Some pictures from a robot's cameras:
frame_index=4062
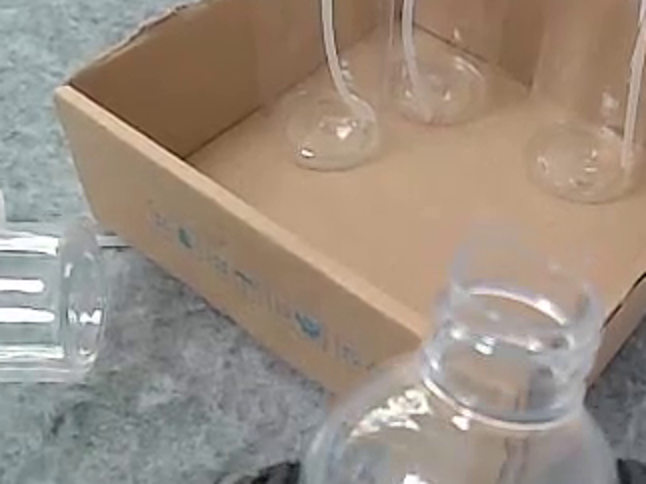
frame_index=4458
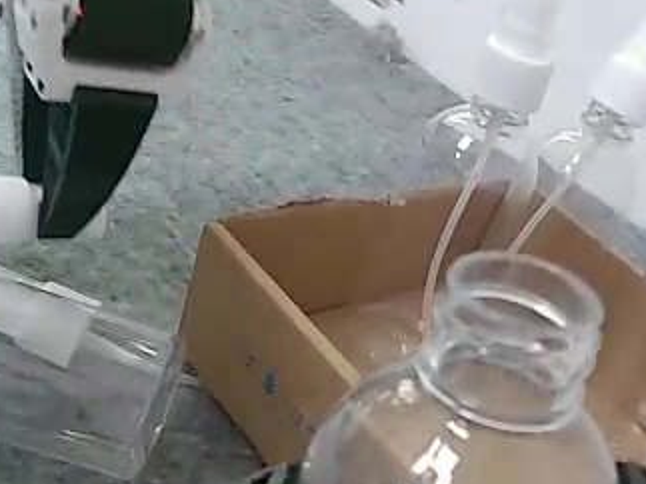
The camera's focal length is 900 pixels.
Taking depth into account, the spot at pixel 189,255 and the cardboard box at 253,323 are 9 centimeters apart.
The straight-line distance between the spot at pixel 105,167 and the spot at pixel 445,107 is 32 centimeters.
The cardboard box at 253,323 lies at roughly 27 centimeters from the camera.
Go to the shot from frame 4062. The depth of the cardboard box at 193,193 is 23 centimeters.
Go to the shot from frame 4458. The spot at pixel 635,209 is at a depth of 50 centimeters.
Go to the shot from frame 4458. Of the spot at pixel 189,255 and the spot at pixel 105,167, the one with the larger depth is the spot at pixel 189,255.
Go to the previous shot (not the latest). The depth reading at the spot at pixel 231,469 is 24 centimeters.
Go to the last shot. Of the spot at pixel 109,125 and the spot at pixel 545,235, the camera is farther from the spot at pixel 545,235.
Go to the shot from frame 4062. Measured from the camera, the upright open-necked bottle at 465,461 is 12 centimeters away.
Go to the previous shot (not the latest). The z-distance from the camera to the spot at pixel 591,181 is 30 centimeters.
